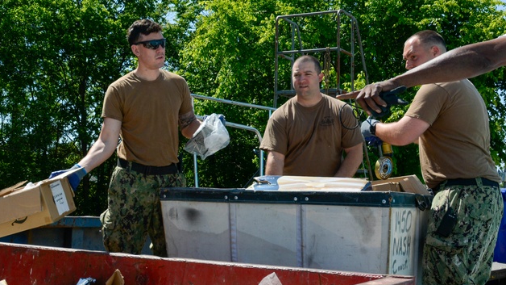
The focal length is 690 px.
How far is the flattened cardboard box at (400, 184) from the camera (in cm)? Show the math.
Opposite edges: (371, 184), (427, 188)
Physical size: about 30.8 cm
Apparent size = sqrt((427 - 371)^2 + (188 - 184)^2) = 56 px
Distance from the camera = focal length * physical size / apparent size = 690 * 30.8 / 56 = 379.5 cm
